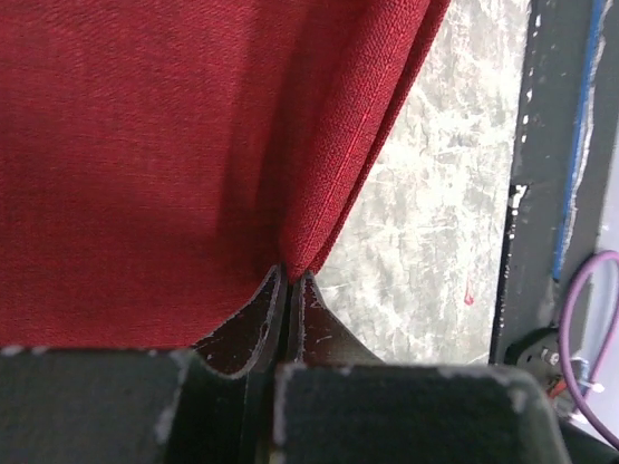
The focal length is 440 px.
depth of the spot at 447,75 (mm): 206
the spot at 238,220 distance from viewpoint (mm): 155
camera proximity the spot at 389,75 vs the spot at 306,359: spot at 306,359
